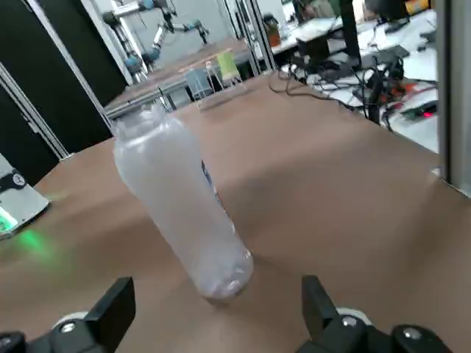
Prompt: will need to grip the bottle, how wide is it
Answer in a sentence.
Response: I'd estimate 7.4 centimetres.

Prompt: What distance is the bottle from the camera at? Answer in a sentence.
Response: Its depth is about 27.3 centimetres.

